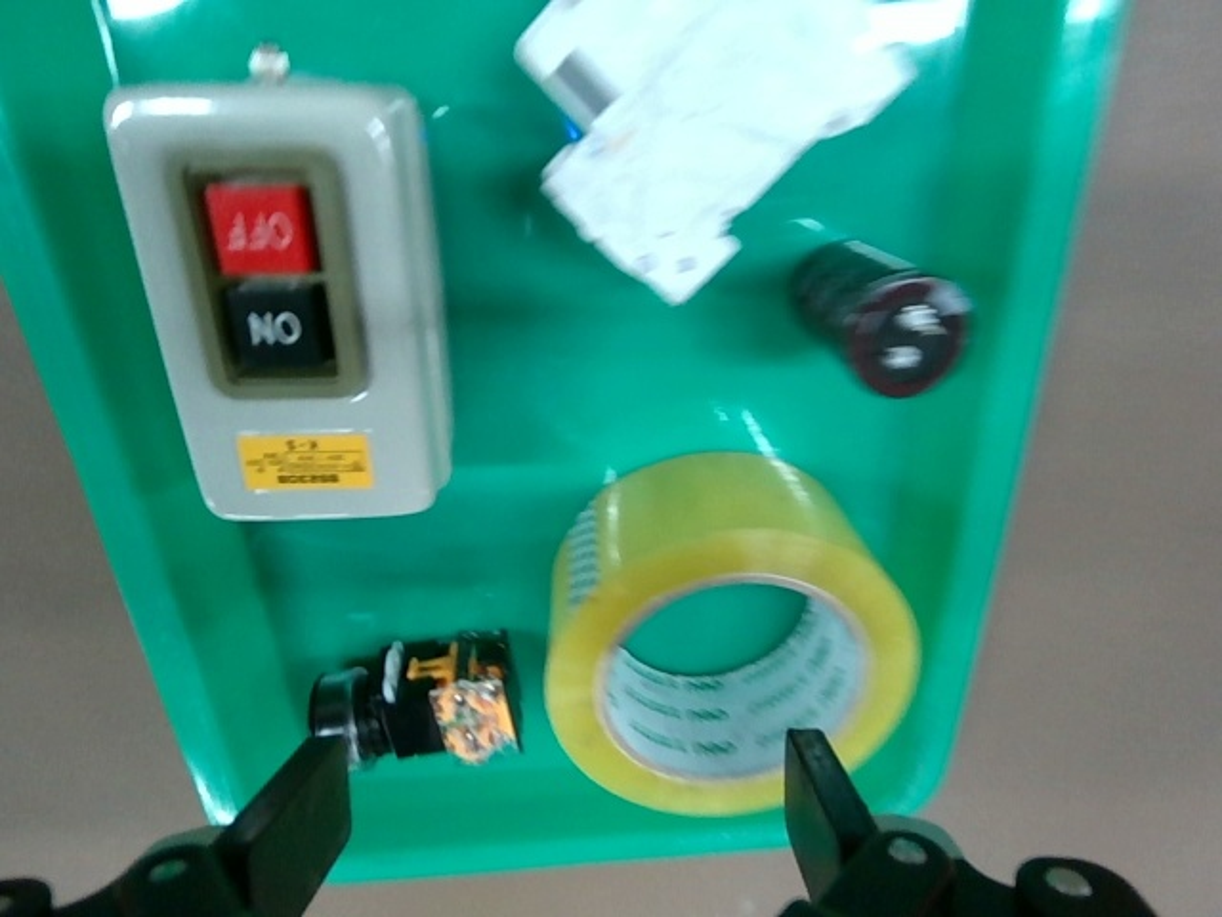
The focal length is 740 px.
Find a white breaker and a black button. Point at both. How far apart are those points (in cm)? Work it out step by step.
White breaker: pixel (707, 115), depth: about 16.4 cm
Black button: pixel (883, 316), depth: about 17.2 cm
Difference across the image: about 6.0 cm
Depth difference = 17.2 - 16.4 = 0.8 cm
Total distance = sqrt(difference across the image^2 + depth difference^2) = sqrt(6.0^2 + 0.8^2) = 6.1 cm
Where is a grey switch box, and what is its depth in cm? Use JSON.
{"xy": [287, 308], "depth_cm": 15.9}
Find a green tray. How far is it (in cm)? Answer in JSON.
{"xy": [497, 497], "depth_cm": 24.2}
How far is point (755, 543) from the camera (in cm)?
20.0
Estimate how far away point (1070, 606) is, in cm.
27.8
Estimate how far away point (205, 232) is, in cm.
15.3
